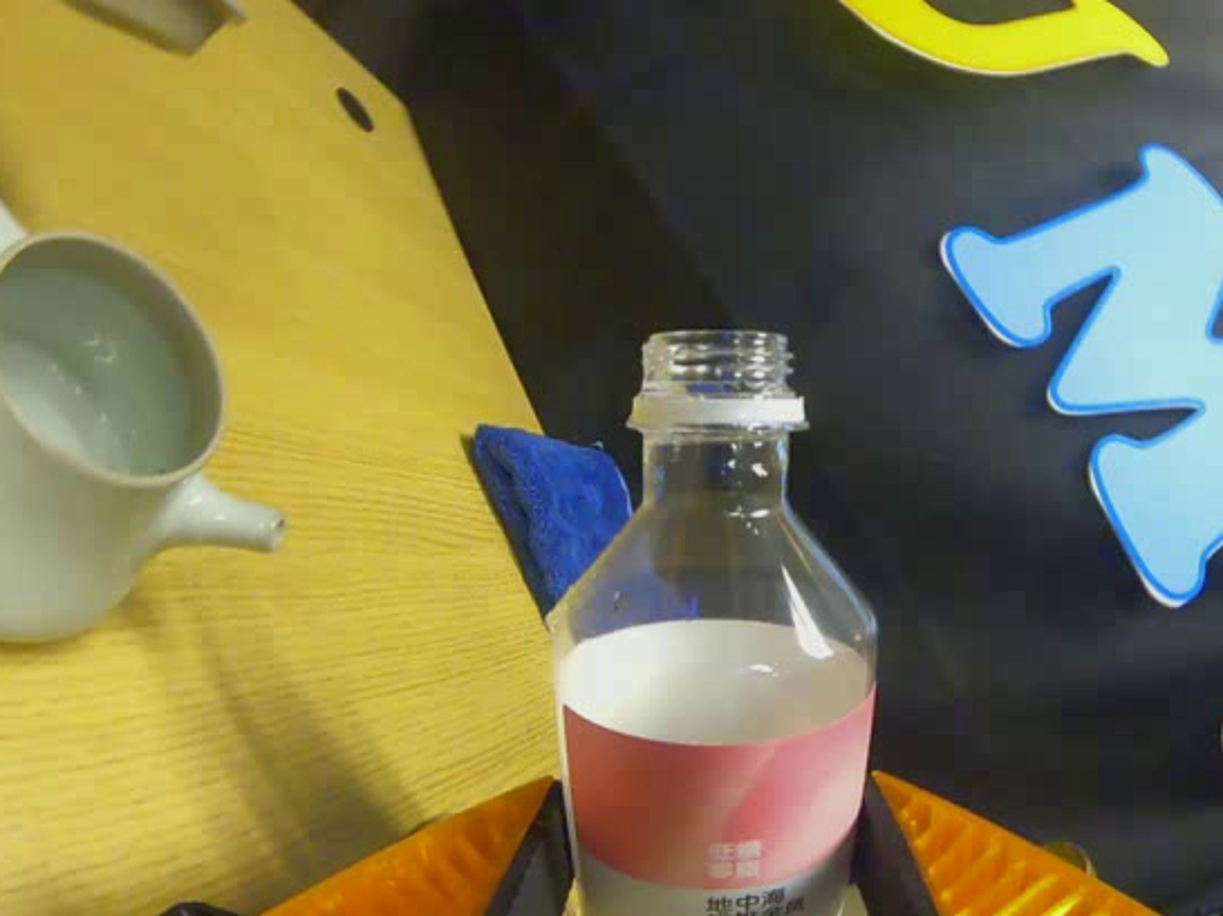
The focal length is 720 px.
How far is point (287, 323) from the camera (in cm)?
31.1
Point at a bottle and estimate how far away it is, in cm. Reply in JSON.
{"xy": [708, 619], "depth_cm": 10.5}
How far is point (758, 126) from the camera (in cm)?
50.6
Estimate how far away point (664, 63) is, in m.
0.522
